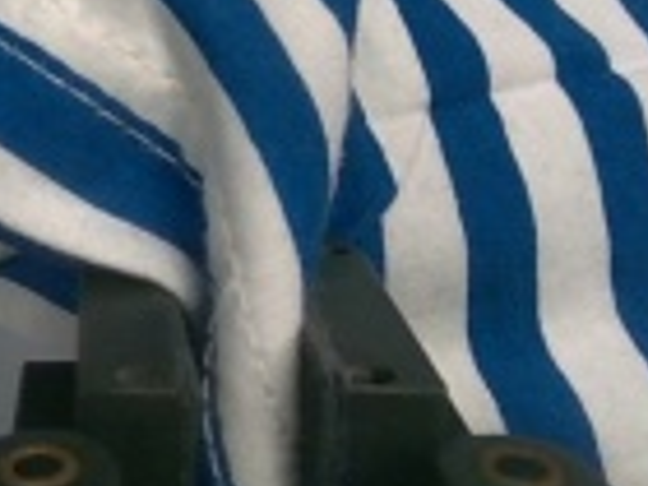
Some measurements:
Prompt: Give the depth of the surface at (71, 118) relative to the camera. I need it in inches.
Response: about 3.7 inches

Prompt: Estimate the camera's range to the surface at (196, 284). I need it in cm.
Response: about 9.4 centimetres

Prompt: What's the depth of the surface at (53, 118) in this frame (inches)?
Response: about 3.7 inches

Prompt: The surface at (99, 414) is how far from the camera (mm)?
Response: about 76 millimetres

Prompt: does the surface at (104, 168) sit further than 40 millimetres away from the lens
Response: yes

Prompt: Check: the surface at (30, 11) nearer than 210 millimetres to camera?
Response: yes

